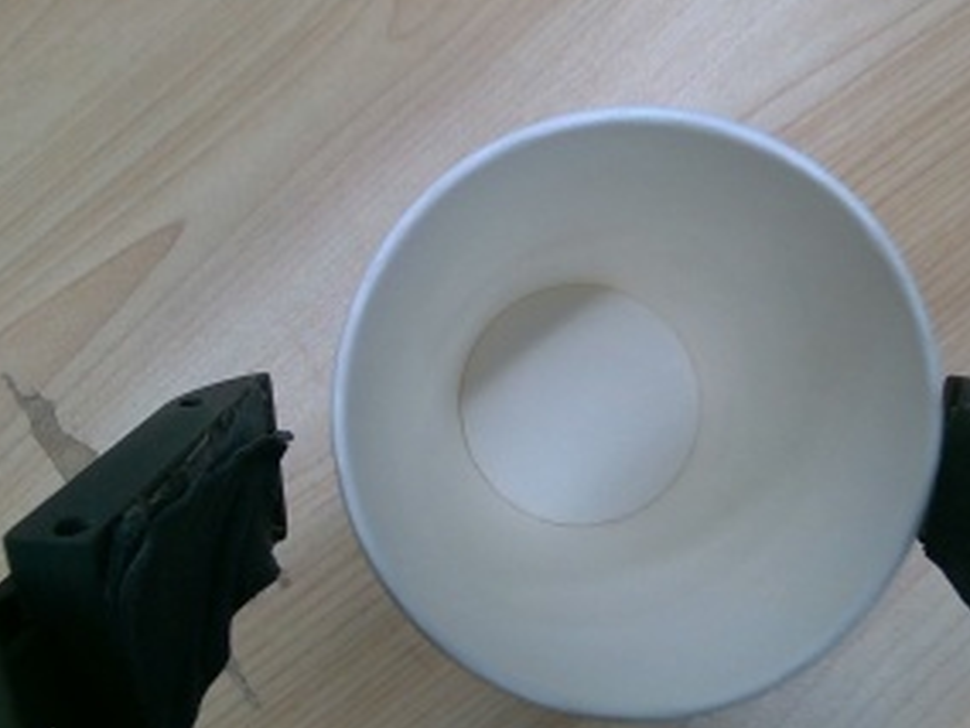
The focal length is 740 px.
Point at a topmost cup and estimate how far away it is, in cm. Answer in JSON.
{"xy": [640, 377], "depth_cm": 16.8}
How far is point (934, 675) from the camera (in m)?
0.167
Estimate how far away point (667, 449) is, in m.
0.167
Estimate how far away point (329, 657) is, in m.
0.166
